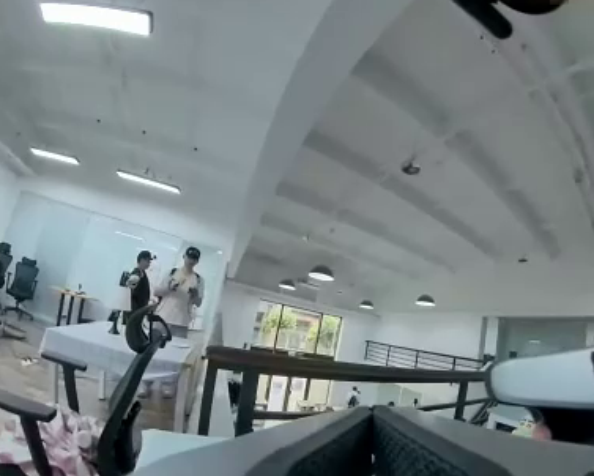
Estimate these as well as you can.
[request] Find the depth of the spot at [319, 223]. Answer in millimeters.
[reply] approx. 5450 mm
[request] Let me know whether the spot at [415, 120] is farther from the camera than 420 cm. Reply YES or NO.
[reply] NO
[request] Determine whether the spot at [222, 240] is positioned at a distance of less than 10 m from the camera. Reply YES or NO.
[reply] YES
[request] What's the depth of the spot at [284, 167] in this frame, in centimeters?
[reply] approx. 173.6 cm
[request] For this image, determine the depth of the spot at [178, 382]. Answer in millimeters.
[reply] approx. 1315 mm
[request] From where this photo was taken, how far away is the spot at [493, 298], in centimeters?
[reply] approx. 431.6 cm
